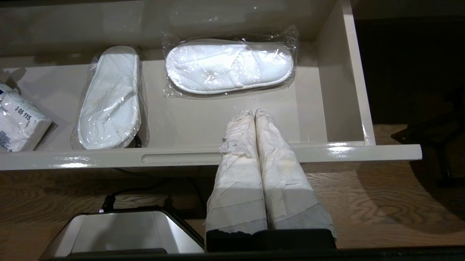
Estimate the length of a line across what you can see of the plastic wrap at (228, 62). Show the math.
True size: about 28.9 cm
Endpoints: (165, 66), (296, 58)
Size in pixels = sqrt((296 - 165)^2 + (66 - 58)^2) = 131 px
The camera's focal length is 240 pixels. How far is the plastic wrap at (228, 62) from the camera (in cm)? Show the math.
Depth = focal length * true size / size in pixels = 240 * 28.9 / 131 = 52.9 cm
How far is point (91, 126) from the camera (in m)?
0.439
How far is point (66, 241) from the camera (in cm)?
59.7
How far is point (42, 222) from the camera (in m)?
0.856
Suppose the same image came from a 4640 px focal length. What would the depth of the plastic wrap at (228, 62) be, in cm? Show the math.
Depth = focal length * true size / size in pixels = 4640 * 28.9 / 131 = 1023.6 cm
